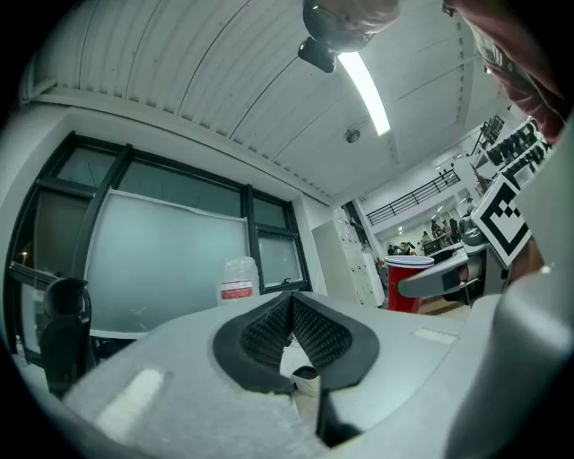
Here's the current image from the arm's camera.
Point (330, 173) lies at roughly 2.576 metres from the camera.
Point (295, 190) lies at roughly 2.433 metres from the camera.
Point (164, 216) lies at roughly 1.060 metres from the camera.
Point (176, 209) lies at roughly 1.174 metres from the camera.
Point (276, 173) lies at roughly 2.111 metres from the camera.
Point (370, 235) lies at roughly 6.846 metres from the camera.
